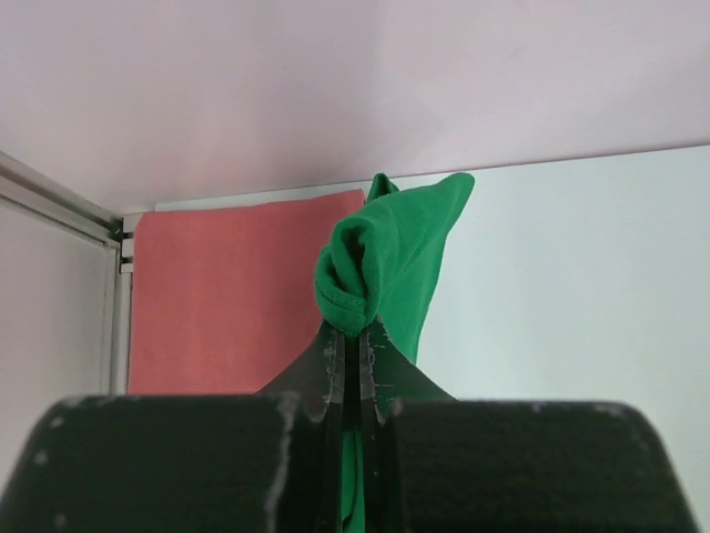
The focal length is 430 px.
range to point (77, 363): 440 mm
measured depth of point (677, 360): 390 mm
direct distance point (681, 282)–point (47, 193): 606 mm
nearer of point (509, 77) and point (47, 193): point (509, 77)
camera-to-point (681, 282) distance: 408 mm
